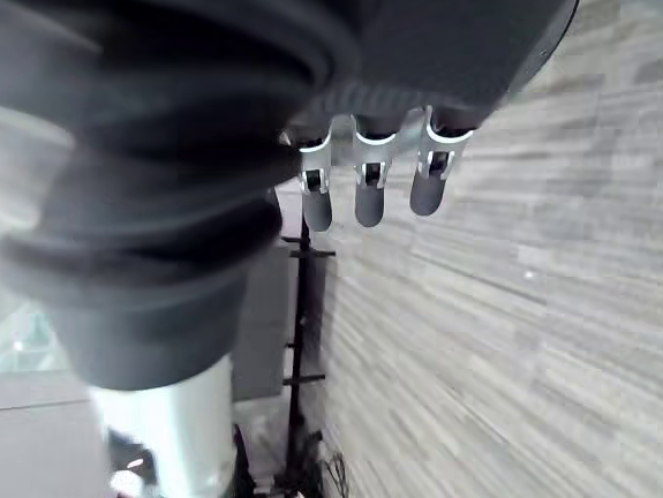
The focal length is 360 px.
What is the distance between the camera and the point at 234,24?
Roughly 59 mm.
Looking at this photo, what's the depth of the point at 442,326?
1093 mm from the camera.
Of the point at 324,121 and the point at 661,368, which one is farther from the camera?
The point at 661,368.
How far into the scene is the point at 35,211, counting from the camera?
It's 68 mm away.
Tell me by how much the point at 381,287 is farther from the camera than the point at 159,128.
That's about 1433 mm.
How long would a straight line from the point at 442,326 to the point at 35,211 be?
It comes to 1121 mm.
